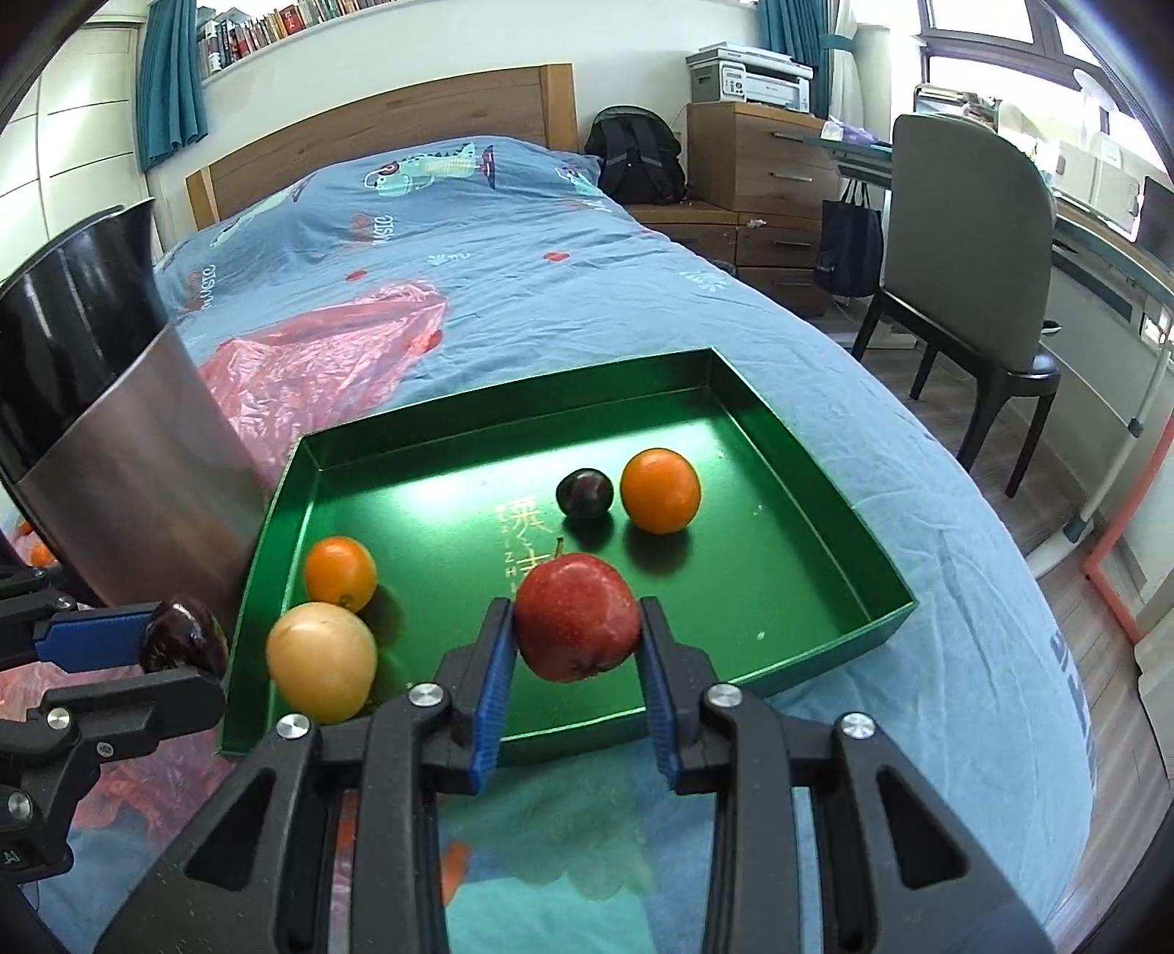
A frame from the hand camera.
<question>Seen from the camera, does the wooden dresser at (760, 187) have to move closer or farther to get over to the large orange at (658, 481)?</question>
<answer>Closer.</answer>
<question>Take the large orange at (658, 481) as the reference point: in the frame, is the wooden dresser up or down from it?</question>
<answer>Up.</answer>
<question>depth check: moving the wooden dresser to the red apple, does it go closer to the camera or farther from it?</question>
<answer>Closer.</answer>
<question>Please state whether the wooden dresser is down or up from the red apple in the image frame.</question>
<answer>Up.</answer>
<question>Is the large orange at (658, 481) too wide to fit between gripper fingers opened all the way to 7 centimetres?</question>
<answer>No.</answer>
<question>For the green tray at (776, 577) to reach the wooden dresser, which vertical direction in the image does it need to move?</question>
<answer>Up.</answer>
